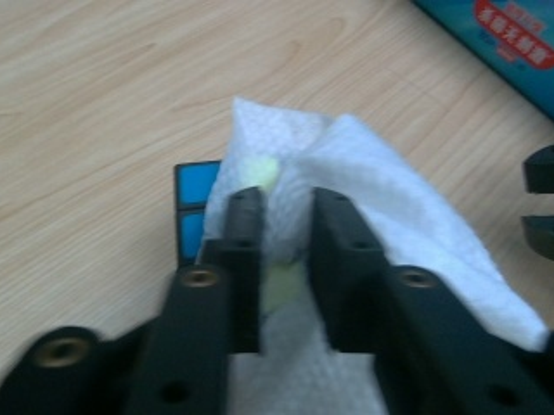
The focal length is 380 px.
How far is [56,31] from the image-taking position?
24.2cm

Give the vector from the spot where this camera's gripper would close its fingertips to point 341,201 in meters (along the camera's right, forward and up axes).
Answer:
(0.015, -0.015, 0.009)

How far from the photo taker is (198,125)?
0.684 feet

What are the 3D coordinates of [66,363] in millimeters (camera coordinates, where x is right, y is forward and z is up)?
(-31, 53, -23)

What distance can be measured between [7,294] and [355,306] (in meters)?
0.154

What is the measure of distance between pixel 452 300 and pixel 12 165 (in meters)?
0.211

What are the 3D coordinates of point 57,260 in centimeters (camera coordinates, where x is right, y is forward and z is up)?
(-10.0, 16.3, -2.4)

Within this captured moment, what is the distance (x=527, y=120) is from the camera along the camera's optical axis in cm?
22.7

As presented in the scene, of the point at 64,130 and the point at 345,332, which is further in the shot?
the point at 64,130

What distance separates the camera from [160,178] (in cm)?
18.9

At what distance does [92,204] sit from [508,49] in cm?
24.9

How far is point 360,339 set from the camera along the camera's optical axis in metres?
0.078

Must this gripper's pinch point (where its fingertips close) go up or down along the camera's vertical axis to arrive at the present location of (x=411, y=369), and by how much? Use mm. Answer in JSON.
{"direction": "down", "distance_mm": 17}

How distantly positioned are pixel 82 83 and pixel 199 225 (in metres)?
0.169

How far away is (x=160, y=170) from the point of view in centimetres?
19.2

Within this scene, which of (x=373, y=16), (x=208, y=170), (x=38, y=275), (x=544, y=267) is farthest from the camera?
(x=373, y=16)

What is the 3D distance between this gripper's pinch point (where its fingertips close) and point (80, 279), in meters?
0.103

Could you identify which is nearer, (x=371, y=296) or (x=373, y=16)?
(x=371, y=296)

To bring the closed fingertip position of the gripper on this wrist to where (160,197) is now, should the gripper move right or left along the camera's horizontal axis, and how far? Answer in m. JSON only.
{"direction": "left", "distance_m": 0.060}

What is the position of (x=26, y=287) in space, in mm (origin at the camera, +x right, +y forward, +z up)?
(-109, 156, -35)

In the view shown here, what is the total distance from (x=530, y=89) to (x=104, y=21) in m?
0.273

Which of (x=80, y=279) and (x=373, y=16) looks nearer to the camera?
(x=80, y=279)

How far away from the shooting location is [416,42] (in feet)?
0.842

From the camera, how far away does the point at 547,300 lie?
0.172 metres

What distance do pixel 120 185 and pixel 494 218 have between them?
0.611 ft

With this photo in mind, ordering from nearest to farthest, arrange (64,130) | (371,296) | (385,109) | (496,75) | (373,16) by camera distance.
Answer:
(371,296) → (64,130) → (385,109) → (496,75) → (373,16)

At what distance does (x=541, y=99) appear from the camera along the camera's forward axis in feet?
0.737
